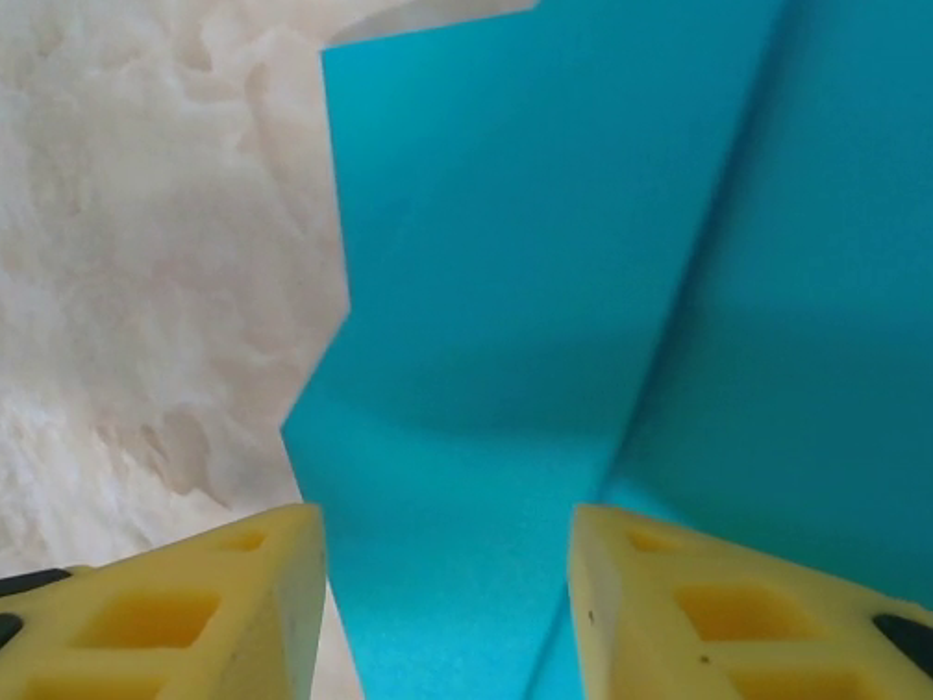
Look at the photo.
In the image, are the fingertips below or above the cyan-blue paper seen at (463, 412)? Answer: Below.
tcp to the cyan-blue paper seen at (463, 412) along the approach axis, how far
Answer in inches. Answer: 0.7 inches.
